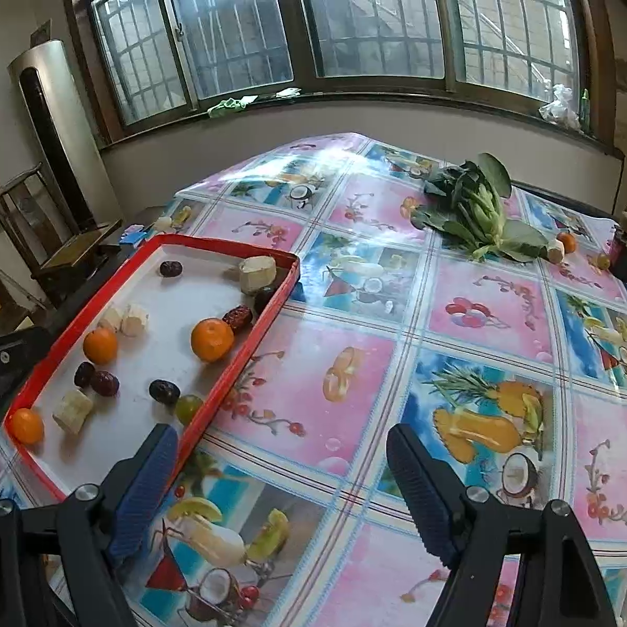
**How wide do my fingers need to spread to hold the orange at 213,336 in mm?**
34 mm

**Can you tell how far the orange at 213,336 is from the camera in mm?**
241 mm

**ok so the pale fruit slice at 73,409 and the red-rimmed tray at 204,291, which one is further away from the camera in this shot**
the red-rimmed tray

